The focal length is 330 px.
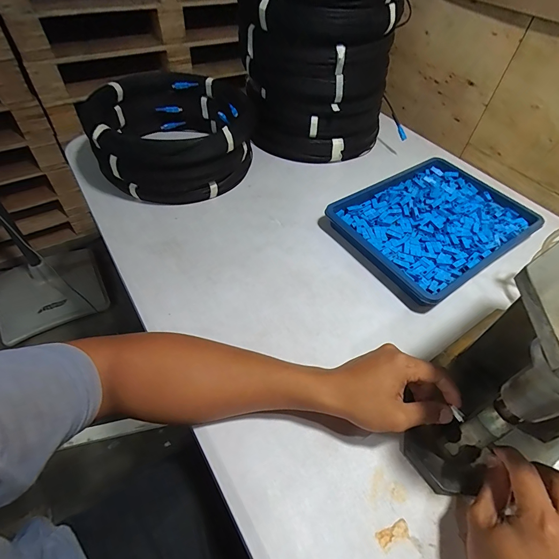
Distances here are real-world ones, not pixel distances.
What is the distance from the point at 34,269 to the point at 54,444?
1157mm

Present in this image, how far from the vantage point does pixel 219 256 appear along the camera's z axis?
1.690 feet

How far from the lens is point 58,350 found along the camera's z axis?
0.999 ft

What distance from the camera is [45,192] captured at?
1.266 meters

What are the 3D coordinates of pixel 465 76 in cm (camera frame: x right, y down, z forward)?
(43.1, -47.1, 76.8)

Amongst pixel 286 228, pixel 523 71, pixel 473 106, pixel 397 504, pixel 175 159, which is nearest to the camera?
pixel 397 504

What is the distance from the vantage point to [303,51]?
0.541 meters

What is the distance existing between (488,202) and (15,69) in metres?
1.240

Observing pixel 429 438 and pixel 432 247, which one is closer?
pixel 429 438

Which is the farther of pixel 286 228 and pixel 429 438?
pixel 286 228

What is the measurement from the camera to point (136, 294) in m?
0.456

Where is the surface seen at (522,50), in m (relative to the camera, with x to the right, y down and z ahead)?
(0.492, -0.464, 0.671)

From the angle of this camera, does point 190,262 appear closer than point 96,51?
Yes

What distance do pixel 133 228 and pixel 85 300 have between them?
837mm

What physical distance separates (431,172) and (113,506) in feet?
2.484

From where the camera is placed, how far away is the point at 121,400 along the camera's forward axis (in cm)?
32.4

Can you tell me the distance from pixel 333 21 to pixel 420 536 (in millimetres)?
671

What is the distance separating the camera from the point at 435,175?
65.3 centimetres

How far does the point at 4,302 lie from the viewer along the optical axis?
3.963ft

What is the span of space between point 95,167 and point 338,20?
1.514 feet

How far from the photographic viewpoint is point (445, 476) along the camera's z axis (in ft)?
1.111

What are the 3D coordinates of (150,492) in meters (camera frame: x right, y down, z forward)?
(-0.167, 0.276, 0.429)

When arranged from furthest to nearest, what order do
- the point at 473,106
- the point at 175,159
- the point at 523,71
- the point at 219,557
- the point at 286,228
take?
the point at 473,106
the point at 523,71
the point at 286,228
the point at 175,159
the point at 219,557
